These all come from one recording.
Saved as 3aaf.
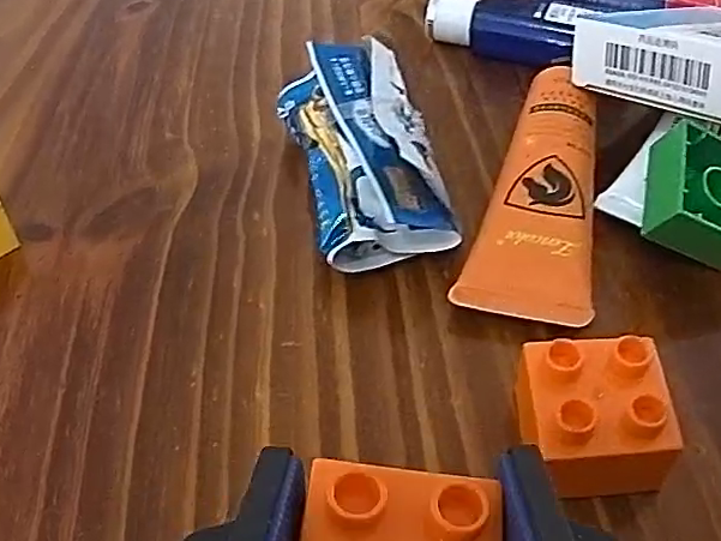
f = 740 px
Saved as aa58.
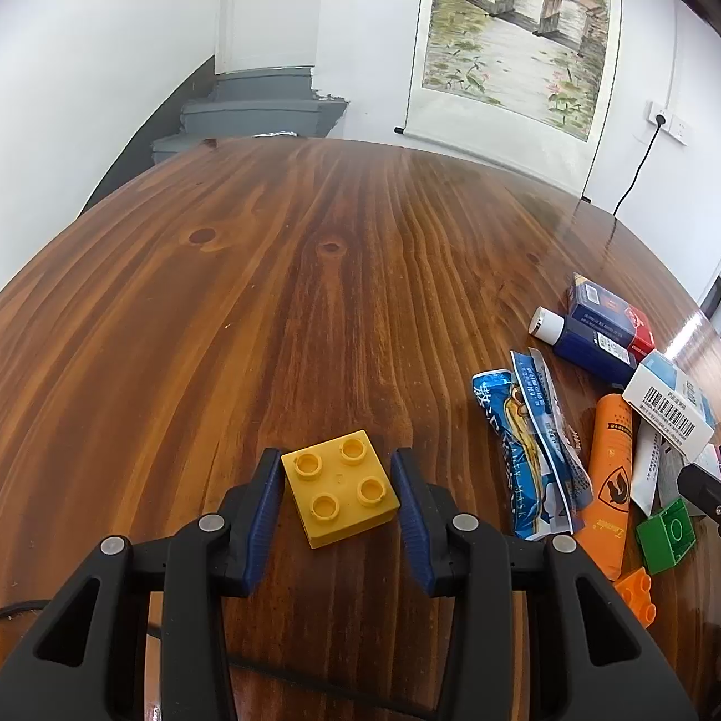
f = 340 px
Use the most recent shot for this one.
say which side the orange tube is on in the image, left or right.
Right.
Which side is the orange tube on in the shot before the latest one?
Right.
